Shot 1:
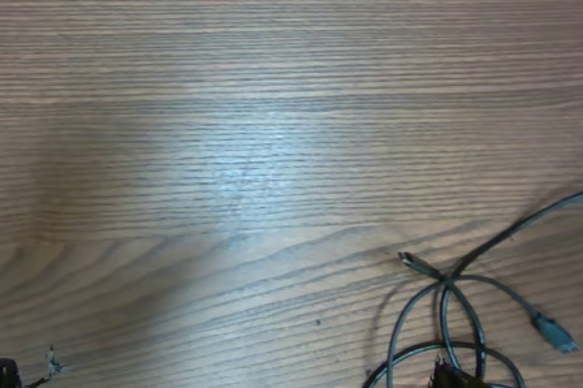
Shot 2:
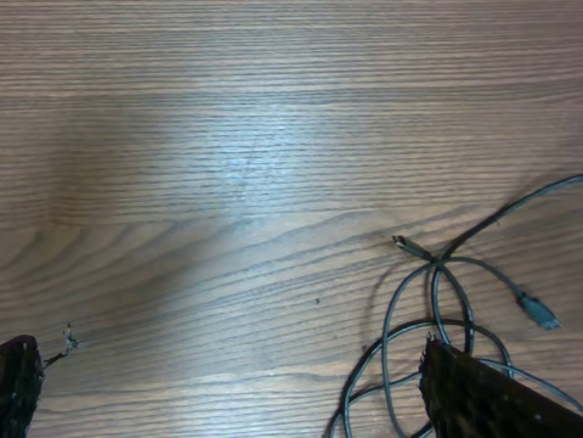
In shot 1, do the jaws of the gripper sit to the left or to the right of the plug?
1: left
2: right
1: left
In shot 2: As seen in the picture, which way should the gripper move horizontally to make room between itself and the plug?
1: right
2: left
2: left
